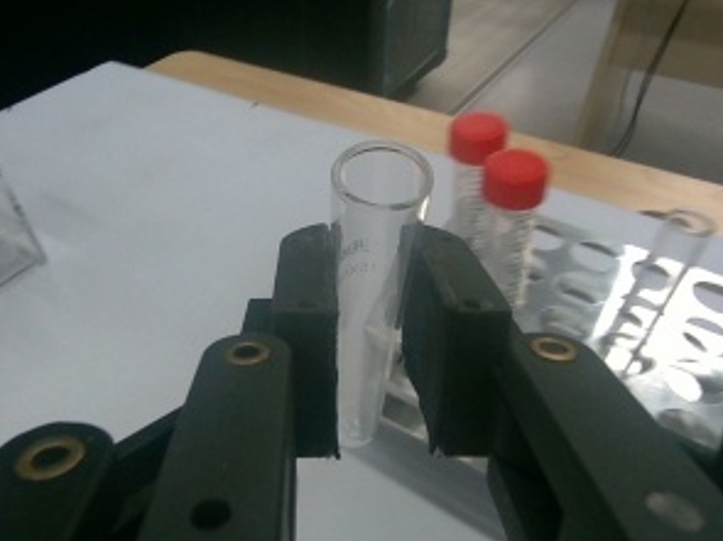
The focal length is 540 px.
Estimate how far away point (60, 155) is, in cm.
43.7
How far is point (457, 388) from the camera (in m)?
0.08
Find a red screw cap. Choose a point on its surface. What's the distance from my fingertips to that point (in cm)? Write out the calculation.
Where the fingertips would meet: at (372, 307), depth: about 11.2 cm
Red screw cap: at (515, 167), depth: about 16.7 cm
Forward = object depth - fingertip depth = 16.7 - 11.2 = 5.5 cm
Right of the fingertips: about 4.9 cm
Down from the fingertips: about -4.1 cm
Straight-line distance = sqrt(forward^2 + right^2 + down^2) = sqrt(5.5^2 + 4.9^2 + (-4.1)^2) = 8.4 cm
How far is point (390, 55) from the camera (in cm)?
164.1
